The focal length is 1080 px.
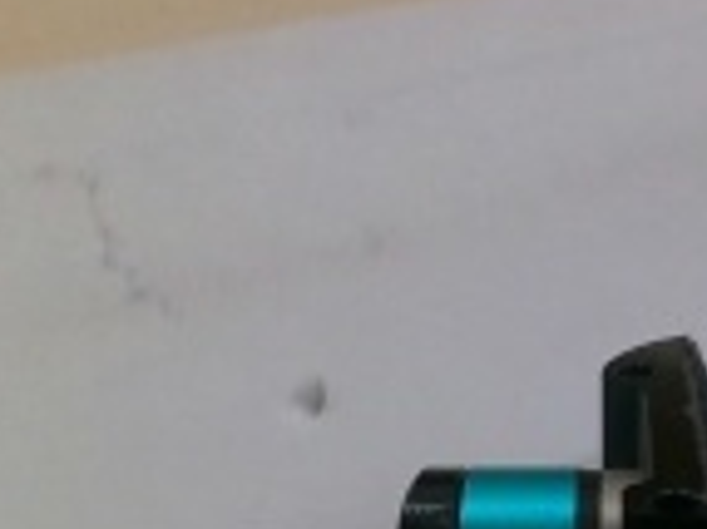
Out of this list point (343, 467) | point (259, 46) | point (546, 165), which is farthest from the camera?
point (259, 46)

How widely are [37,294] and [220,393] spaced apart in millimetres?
36

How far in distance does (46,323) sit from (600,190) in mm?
95

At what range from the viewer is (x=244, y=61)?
22.5 centimetres

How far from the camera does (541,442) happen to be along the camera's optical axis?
0.159 meters

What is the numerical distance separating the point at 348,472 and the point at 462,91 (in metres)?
0.089

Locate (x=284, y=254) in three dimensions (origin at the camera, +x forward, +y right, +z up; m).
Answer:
(0.190, -0.011, 0.001)

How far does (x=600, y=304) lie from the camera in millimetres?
176

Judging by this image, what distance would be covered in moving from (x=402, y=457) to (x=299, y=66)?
0.308 ft

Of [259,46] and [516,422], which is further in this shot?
[259,46]

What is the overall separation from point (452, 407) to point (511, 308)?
0.073 feet

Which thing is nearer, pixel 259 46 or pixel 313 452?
pixel 313 452

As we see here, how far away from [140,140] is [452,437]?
0.086 m

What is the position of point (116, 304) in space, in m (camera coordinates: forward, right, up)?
(0.185, -0.036, -0.007)

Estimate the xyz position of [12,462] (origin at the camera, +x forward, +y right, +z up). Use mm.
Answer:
(166, -47, -29)

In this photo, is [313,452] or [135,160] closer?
[313,452]

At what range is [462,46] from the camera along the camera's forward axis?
226 mm

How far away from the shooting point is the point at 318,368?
0.172m

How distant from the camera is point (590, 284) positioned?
180mm

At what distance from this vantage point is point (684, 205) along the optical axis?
191 mm

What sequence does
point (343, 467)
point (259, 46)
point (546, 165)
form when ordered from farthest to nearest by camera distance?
point (259, 46), point (546, 165), point (343, 467)

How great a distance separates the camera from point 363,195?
198mm

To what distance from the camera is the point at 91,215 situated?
199 mm
